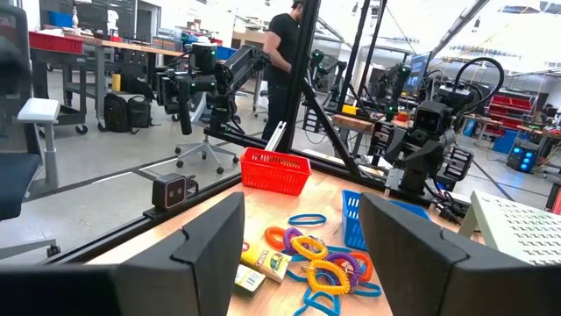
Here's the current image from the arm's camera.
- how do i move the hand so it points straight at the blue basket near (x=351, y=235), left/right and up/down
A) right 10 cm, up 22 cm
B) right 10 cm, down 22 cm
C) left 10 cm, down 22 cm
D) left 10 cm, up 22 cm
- B) right 10 cm, down 22 cm
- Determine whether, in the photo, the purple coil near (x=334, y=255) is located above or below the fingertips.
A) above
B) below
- B) below
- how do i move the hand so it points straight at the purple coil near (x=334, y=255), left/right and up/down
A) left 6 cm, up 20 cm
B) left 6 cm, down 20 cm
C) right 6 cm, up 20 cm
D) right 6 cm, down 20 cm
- D) right 6 cm, down 20 cm
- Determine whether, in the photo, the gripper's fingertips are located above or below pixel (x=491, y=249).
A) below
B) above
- B) above
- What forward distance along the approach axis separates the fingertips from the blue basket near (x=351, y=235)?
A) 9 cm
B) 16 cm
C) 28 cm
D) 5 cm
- C) 28 cm
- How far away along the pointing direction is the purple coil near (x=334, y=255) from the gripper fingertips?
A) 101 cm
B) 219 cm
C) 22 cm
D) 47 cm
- C) 22 cm
